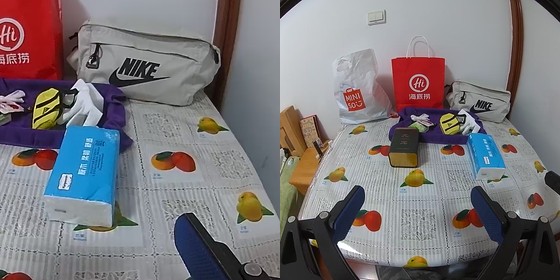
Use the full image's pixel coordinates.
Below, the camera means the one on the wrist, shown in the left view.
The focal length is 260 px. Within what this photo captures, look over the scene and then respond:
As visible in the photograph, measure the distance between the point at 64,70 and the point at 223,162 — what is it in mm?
498

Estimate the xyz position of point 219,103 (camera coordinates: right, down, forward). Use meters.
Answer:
(0.278, -0.122, 0.847)

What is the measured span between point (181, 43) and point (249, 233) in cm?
45.1

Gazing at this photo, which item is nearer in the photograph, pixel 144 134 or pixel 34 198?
pixel 34 198

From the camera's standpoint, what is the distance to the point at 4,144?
1.432 ft

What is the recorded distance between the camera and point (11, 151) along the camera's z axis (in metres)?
0.426

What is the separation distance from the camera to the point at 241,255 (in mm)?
326

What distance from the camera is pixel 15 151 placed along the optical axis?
428 mm

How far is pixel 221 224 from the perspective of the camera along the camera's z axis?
36.7cm

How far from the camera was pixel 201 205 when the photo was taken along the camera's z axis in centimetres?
39.6

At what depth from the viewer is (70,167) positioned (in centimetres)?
33.8

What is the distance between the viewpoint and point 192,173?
1.473 ft

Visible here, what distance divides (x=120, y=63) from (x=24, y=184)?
1.177ft

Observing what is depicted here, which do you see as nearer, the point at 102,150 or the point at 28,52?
the point at 102,150

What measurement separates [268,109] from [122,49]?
0.407 metres

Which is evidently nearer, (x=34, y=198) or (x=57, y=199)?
(x=57, y=199)

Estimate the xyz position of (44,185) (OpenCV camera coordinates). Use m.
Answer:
(-0.151, 0.073, 0.381)
